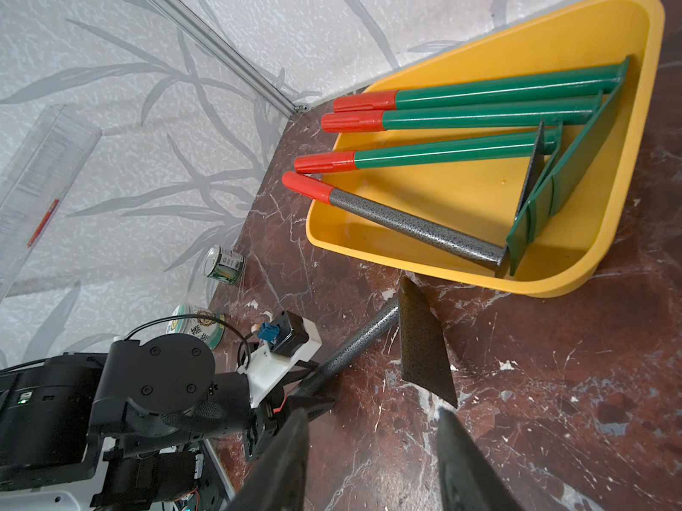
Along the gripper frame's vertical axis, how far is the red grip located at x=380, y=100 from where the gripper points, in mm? up: 92 mm
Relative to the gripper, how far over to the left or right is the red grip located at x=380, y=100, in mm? right: 11 mm
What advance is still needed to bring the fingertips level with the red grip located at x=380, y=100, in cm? 37.0 cm
